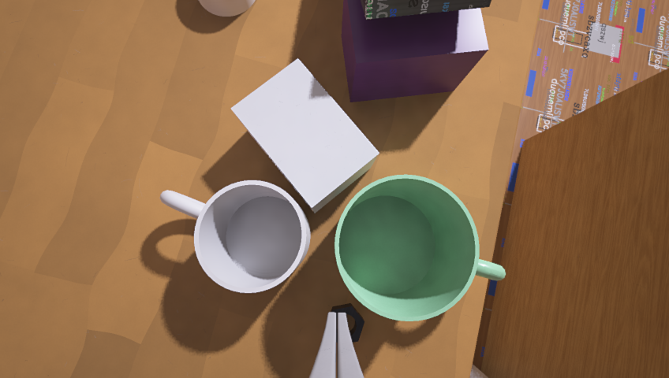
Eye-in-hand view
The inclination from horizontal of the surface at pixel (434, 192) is 89°.
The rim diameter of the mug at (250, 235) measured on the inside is 6.6 cm.
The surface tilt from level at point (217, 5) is 90°.
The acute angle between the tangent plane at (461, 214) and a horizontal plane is 89°.
